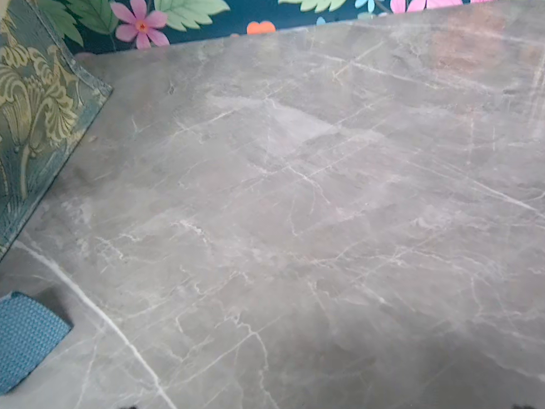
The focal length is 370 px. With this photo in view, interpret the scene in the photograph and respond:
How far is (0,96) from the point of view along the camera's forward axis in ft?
0.88

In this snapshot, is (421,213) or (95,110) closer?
(421,213)

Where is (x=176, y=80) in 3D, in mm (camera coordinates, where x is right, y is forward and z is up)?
(-89, 372, 110)

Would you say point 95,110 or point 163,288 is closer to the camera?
point 163,288

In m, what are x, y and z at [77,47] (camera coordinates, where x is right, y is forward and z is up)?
(-0.211, 0.440, 0.160)

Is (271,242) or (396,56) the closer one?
(271,242)

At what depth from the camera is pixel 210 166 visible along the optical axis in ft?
0.92

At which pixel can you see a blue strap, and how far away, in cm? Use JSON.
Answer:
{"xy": [5, 346], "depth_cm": 20.2}

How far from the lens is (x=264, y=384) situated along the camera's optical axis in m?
0.17

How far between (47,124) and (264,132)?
0.17 meters

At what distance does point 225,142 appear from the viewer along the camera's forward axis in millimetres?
296

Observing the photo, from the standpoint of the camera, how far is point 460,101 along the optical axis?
0.903 feet

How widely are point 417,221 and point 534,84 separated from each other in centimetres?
16.2

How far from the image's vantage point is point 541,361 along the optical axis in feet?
0.50

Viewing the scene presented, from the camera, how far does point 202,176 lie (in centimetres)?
27.5

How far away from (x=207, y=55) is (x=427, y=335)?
331 mm

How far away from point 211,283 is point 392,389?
0.11m

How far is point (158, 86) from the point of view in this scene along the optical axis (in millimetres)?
372
